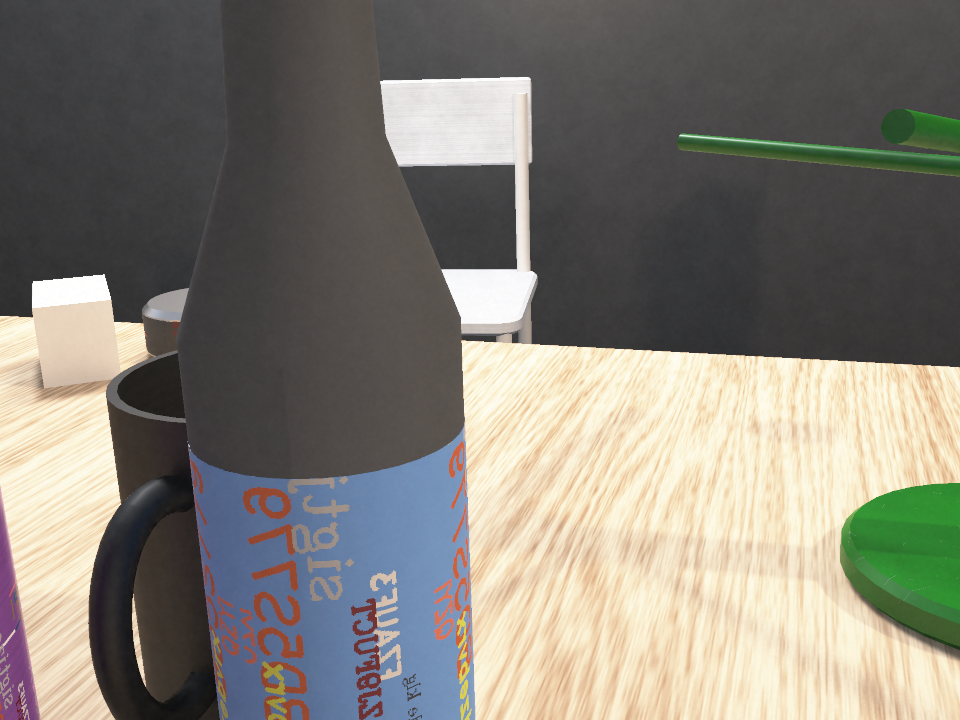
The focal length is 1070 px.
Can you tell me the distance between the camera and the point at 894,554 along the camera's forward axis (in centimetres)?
38.4

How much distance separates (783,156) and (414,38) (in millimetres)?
2540

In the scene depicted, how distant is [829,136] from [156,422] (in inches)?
107.29

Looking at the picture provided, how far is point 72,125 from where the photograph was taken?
3.006 metres

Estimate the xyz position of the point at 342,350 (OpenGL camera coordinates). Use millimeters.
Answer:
(-26, 2, -202)

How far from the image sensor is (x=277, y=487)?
0.685 ft

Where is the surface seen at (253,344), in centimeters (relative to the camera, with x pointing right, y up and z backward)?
(-4.3, 0.3, -20.3)

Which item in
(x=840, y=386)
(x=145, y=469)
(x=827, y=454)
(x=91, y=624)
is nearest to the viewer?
(x=91, y=624)

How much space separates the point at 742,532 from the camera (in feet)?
1.429

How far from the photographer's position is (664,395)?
601 mm

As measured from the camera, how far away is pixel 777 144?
0.411 m

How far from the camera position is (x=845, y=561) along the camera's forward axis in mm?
393

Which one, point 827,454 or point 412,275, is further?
point 827,454

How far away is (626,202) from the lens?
2.867 meters

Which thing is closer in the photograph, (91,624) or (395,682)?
(395,682)

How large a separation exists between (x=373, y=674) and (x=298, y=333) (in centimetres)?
7.4

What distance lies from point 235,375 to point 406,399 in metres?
0.033
